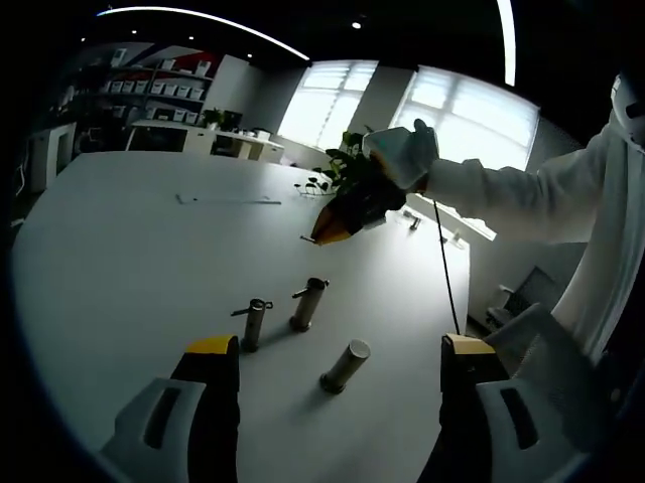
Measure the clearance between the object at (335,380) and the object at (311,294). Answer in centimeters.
6.0
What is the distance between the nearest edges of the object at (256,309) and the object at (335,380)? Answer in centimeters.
6.8
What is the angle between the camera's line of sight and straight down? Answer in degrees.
67
